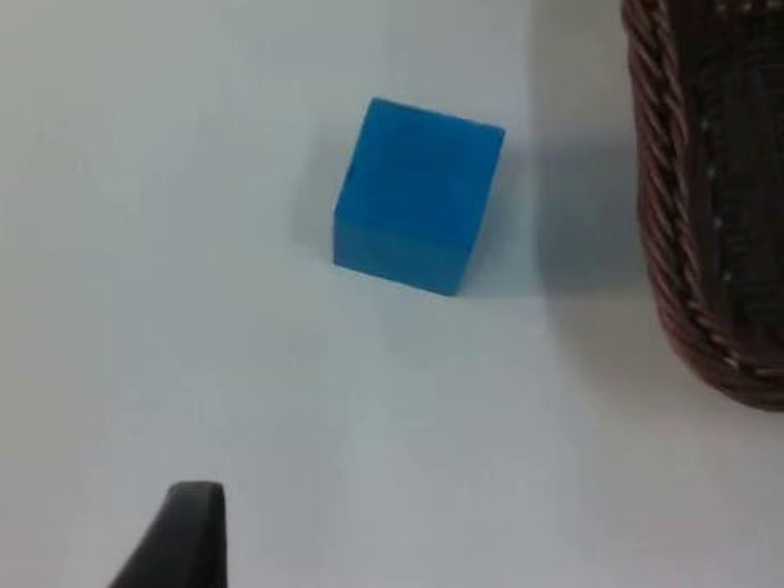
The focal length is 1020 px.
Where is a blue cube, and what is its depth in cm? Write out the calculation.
Position in the image: (409, 210)
Endpoints: (390, 278), (436, 115)
Span in pixels = √((436 - 390)² + (278 - 115)²) = 169 px
True span ≈ 6.3 cm
Distance = focal length · true span / span in pixels = 1020 · 6.3 / 169 = 38.0 cm
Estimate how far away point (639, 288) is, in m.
0.38
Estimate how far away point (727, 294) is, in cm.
36.7
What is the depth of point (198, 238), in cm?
40.2
